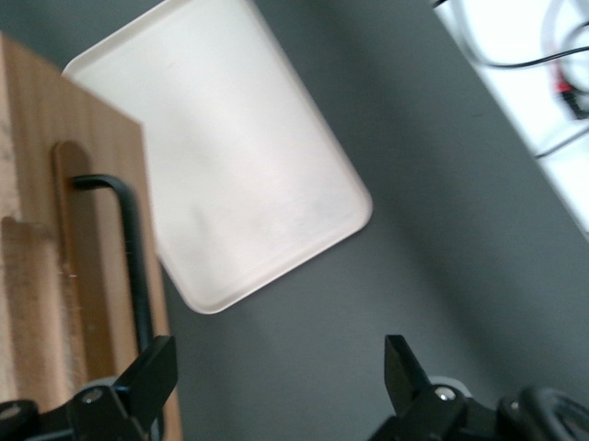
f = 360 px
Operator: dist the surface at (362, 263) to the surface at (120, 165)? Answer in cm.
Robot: 31.1 cm
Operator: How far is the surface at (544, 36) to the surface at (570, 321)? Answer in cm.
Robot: 37.0 cm
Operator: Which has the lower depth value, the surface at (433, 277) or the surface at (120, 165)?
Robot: the surface at (120, 165)
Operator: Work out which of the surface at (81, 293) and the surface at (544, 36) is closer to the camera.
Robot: the surface at (81, 293)
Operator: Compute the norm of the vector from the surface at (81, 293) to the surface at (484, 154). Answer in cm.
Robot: 46.4 cm
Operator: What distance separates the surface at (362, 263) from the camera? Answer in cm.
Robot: 46.5 cm
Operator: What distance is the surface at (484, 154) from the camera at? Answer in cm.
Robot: 45.7 cm
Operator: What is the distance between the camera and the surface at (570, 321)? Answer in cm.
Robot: 45.3 cm
